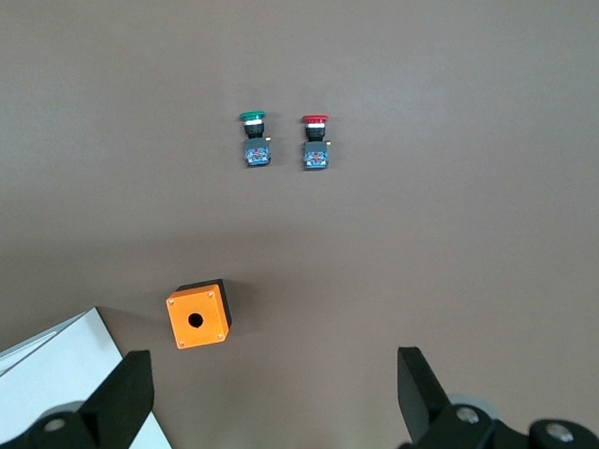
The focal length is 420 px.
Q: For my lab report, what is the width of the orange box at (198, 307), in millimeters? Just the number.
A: 84
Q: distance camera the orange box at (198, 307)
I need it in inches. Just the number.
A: 23.8
